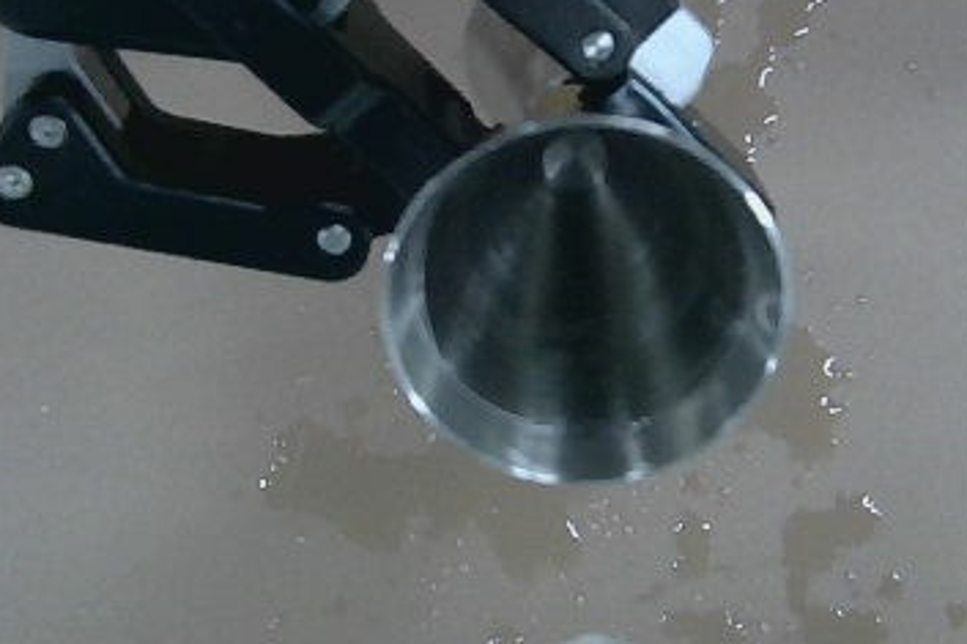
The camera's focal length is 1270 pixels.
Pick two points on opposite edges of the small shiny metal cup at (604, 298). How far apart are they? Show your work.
Physical size ~ 4.7 cm
Edge pixels: (384, 298), (790, 298)
Size in the image = 790 - 384 = 406 px
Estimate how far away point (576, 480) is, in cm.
15.5
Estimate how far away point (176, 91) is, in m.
0.366
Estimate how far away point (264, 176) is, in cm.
19.7
